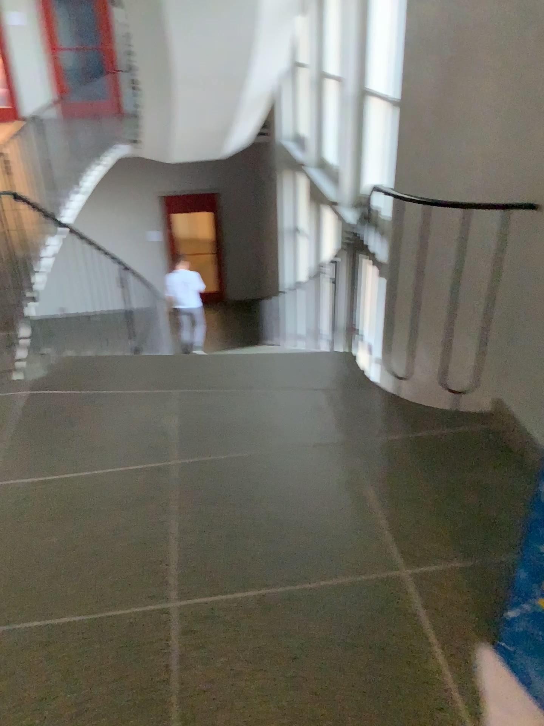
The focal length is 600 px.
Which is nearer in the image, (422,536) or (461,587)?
(461,587)

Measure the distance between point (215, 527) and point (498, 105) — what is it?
2.01 metres

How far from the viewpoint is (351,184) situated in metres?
4.95

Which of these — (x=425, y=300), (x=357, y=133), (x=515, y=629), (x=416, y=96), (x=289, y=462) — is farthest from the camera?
(x=357, y=133)

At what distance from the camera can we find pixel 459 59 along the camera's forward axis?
107 inches

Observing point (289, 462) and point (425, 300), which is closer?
point (289, 462)

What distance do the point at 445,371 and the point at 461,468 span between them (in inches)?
25.8

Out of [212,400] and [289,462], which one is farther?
[212,400]

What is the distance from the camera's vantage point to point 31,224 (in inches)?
174

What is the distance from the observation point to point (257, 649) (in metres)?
1.69

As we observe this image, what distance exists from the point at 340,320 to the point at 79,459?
8.92ft

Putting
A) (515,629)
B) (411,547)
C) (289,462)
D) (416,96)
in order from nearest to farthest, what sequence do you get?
1. (515,629)
2. (411,547)
3. (289,462)
4. (416,96)

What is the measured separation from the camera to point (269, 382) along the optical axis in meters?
2.93

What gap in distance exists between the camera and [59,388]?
2924 mm

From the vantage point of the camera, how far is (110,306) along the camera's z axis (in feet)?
12.3

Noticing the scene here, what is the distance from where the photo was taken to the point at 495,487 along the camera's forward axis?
2.24m

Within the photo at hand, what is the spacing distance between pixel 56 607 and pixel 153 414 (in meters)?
1.03

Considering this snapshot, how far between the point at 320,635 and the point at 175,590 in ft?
1.53

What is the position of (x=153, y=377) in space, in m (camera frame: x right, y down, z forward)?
(-0.59, 0.11, 2.99)

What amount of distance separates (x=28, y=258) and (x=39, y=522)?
2676 millimetres

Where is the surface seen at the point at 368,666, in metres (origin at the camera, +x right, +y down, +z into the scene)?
(0.26, 0.84, 1.63)

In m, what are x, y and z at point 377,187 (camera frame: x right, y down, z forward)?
(0.79, -1.25, 4.48)

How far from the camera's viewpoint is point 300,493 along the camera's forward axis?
88.5 inches
